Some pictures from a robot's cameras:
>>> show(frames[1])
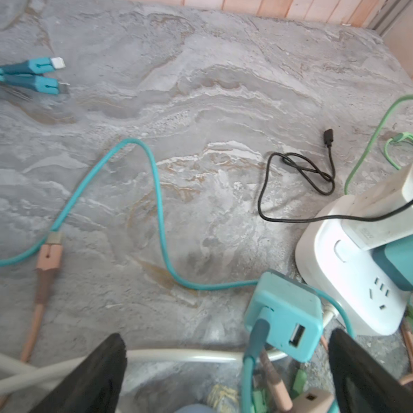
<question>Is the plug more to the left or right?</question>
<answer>Right</answer>
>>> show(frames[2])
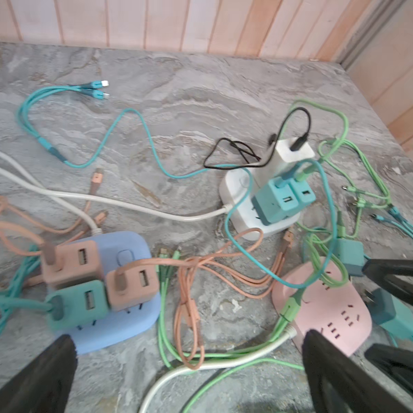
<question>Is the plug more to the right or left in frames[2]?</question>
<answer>Left</answer>
